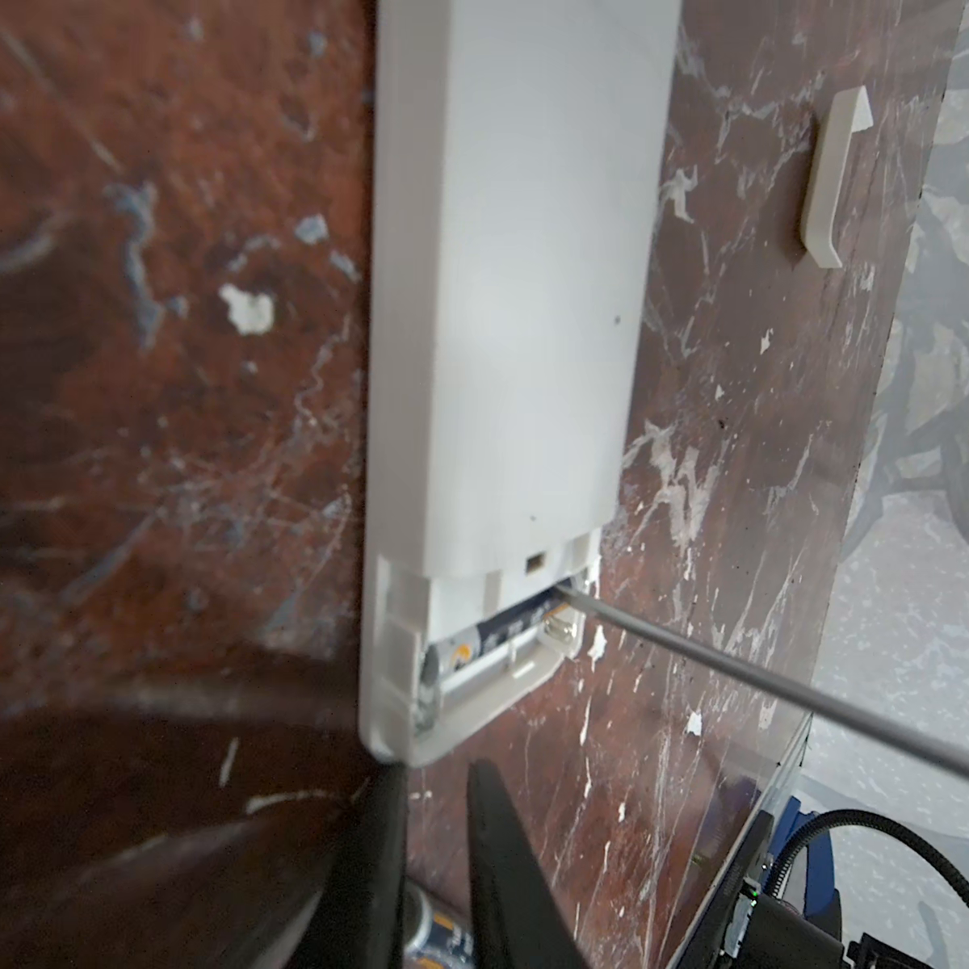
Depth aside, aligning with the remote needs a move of 1 cm to the right and 7 cm up.
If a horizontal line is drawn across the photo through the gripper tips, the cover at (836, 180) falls above it.
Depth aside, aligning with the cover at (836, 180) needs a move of 16 cm to the right and 9 cm up.
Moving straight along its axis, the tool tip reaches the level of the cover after 17 cm.
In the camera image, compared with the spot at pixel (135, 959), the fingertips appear higher.
